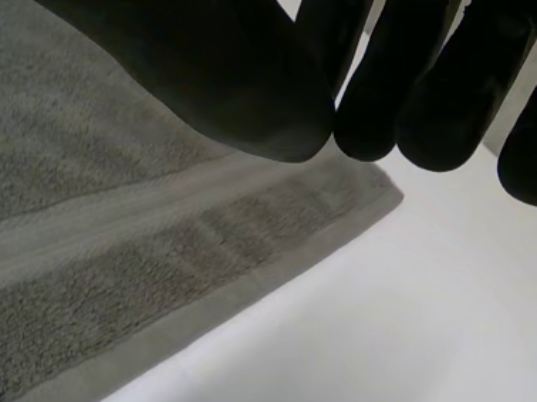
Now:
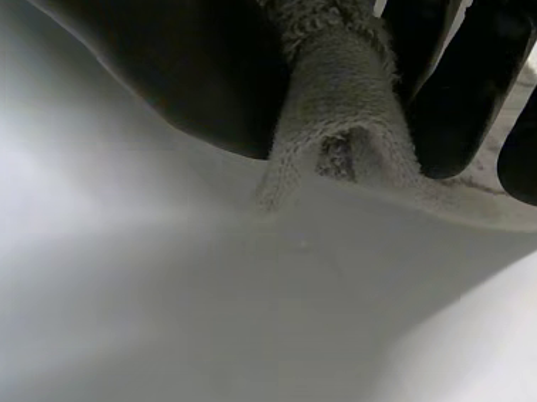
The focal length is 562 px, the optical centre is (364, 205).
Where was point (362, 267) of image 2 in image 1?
[167, 321]
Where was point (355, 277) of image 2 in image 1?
[162, 330]
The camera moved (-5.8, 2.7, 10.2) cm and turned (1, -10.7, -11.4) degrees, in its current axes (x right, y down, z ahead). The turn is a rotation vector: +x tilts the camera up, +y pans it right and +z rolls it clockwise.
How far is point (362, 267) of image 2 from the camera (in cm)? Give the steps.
In image 1: (167, 321)
Lens distortion: small
Without the rotation = (167, 321) rotated by (-1, 10.7, 11.4) degrees = (259, 296)
Shift in x = 259 − 362 = -103 px
Pixels from centre = 259 − 364 = -105 px
Depth = (focal length × move right − pixels from centre × move ahead) / shift = (562 × (-5.8) − (-105) × 10.2) / (-103) = (-3259.6 − (-1071)) / (-103) = -2188.6 / (-103) = 21.2 cm
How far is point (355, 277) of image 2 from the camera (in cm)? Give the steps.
In image 1: (162, 330)
Lens distortion: small
Without the rotation = (162, 330) rotated by (-1, 10.7, 11.4) degrees = (253, 303)
Shift in x = 253 − 355 = -102 px
Pixels from centre = 253 − 364 = -111 px
Depth = (focal length × move right − pixels from centre × move ahead) / shift = (562 × (-5.8) − (-111) × 10.2) / (-102) = (-3259.6 − (-1132.2)) / (-102) = -2127.4 / (-102) = 20.9 cm
